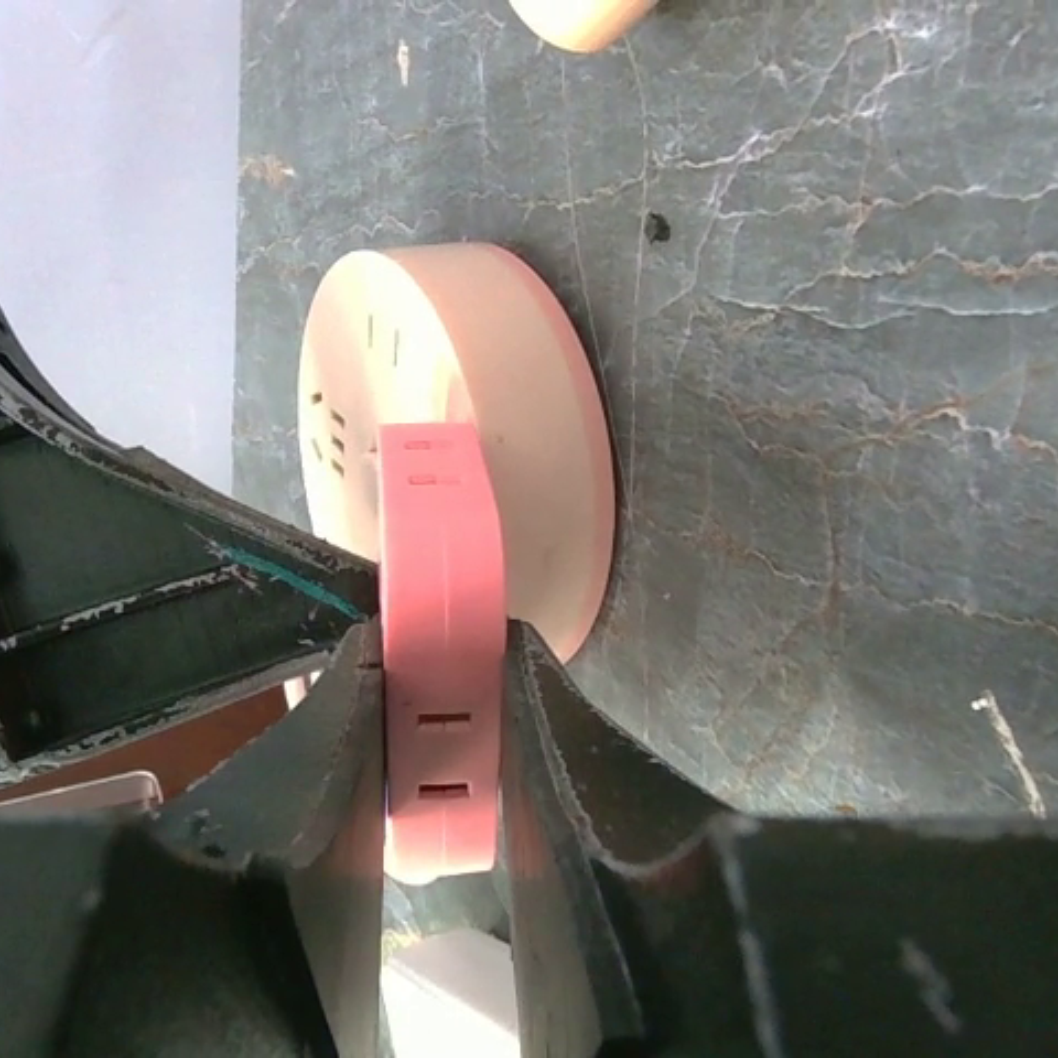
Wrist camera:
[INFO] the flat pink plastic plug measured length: 6.7cm
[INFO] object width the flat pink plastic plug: 1.6cm
